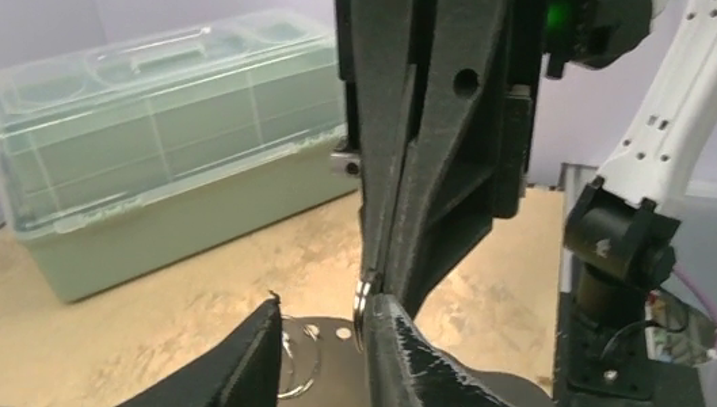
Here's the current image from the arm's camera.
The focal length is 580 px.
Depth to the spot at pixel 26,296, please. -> About 65.2 cm from the camera.
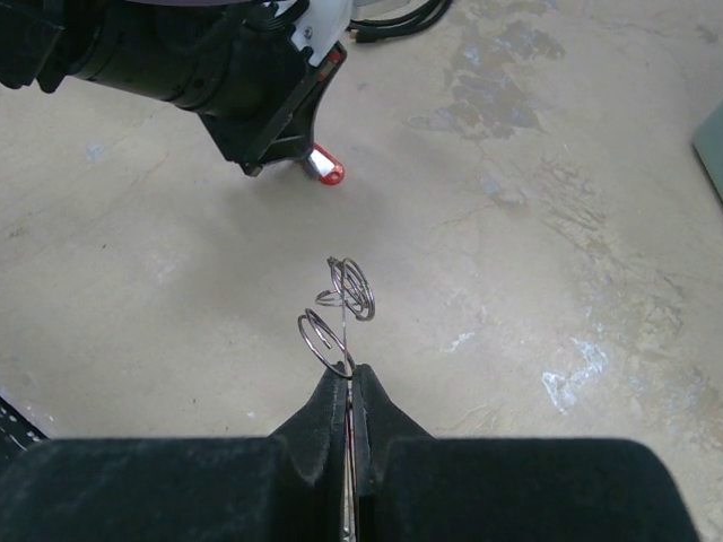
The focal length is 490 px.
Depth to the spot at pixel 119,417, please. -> About 34.1 cm from the camera.
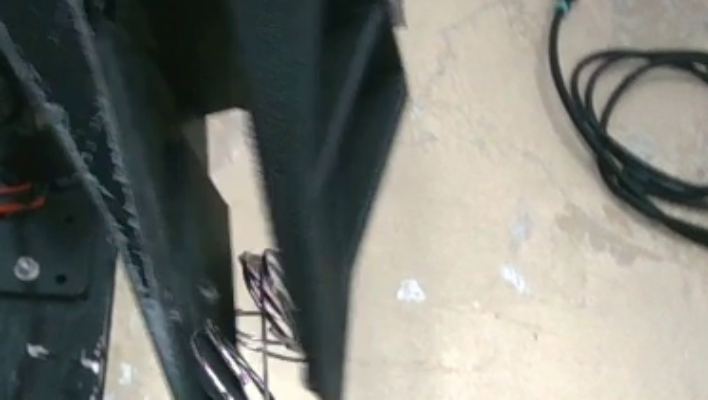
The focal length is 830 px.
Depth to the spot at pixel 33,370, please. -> About 43.1 cm from the camera.
